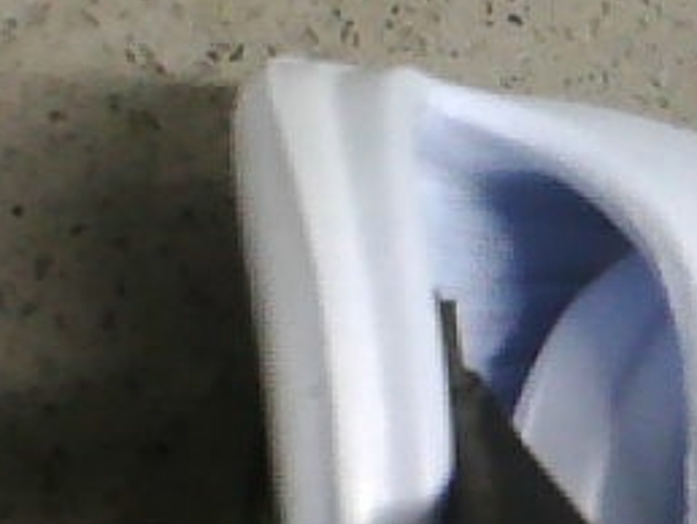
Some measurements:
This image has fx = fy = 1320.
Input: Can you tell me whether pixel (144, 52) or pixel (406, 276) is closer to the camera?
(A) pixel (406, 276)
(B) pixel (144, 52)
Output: A
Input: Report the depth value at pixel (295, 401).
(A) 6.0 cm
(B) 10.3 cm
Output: B
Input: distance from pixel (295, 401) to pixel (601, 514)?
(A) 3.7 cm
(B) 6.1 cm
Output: B
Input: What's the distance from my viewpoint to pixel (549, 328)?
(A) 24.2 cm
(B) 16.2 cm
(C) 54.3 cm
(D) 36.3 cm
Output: B
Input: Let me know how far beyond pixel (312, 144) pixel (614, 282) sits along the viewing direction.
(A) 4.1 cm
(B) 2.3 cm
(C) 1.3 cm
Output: A
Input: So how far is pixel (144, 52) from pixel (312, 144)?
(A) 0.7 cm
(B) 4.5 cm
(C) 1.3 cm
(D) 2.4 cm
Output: B
